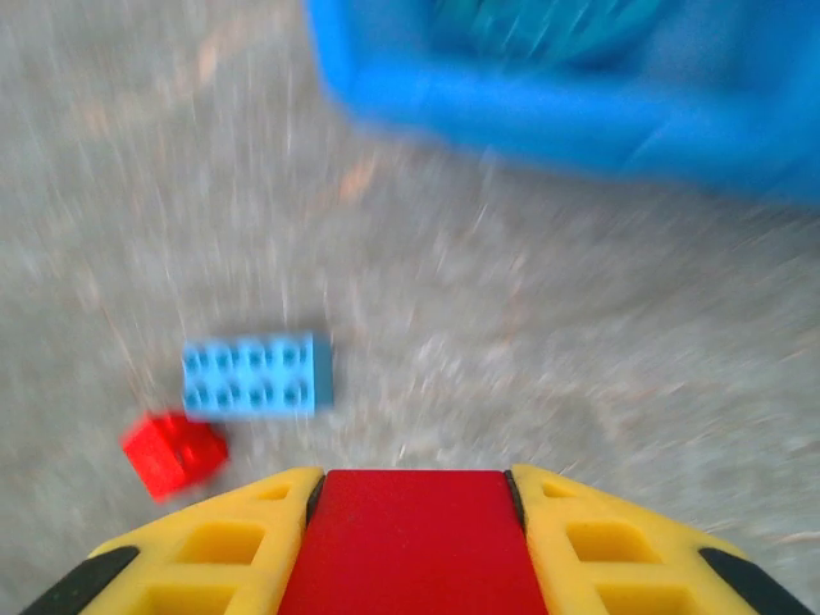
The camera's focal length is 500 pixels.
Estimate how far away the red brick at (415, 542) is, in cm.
6.5
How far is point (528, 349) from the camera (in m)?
0.206
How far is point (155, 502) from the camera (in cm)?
24.2
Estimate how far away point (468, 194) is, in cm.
22.0
